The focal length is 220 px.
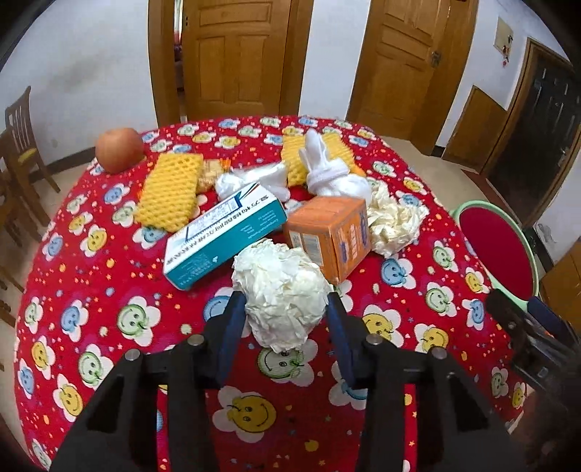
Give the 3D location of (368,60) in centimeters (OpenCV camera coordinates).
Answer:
(53.0, -119.1, 104.5)

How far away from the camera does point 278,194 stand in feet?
0.693

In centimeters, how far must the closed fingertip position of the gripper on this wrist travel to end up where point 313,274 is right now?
2.7

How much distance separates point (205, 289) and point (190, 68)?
1.819 m

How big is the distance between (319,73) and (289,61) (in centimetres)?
20.5

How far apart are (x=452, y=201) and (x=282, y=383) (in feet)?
5.649

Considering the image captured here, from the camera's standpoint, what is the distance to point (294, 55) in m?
1.008

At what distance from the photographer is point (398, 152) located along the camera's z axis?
5.306 feet

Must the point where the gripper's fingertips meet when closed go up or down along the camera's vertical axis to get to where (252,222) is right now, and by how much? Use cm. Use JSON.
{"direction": "up", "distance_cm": 4.6}

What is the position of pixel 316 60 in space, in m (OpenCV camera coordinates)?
(0.177, -1.117, 1.040)

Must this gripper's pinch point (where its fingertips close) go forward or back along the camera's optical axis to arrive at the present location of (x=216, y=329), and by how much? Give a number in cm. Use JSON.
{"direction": "back", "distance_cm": 4.8}

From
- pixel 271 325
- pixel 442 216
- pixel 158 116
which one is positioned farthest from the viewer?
pixel 158 116

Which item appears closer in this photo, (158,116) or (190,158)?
(190,158)

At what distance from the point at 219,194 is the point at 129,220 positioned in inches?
4.12

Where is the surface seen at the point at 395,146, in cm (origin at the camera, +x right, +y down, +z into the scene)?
(95.4, -83.3, 168.7)

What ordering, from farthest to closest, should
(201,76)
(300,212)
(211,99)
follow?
(211,99), (201,76), (300,212)

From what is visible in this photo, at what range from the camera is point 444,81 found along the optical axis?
117.4cm

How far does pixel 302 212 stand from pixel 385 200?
0.282ft

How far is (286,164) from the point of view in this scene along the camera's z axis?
0.737 ft

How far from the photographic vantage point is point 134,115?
1.082 m

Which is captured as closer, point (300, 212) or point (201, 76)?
point (300, 212)

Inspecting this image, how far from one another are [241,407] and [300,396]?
0.037 meters

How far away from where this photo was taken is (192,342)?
7.0 centimetres

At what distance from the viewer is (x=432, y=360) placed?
0.190ft

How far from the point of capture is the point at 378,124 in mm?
1687

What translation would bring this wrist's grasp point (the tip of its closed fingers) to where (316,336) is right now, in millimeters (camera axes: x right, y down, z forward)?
(20, 29, 8)

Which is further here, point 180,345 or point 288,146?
point 288,146
